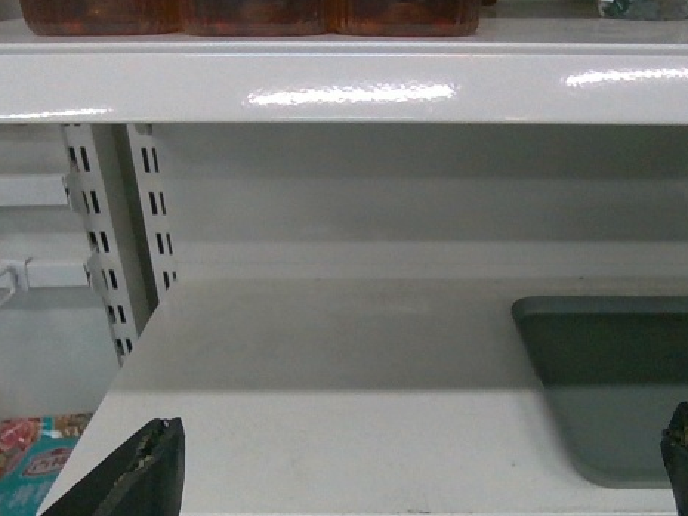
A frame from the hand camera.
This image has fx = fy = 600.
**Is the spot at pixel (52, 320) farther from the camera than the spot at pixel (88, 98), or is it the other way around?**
The spot at pixel (52, 320)

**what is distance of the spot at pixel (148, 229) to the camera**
26.0 inches

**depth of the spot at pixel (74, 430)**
28.9 inches

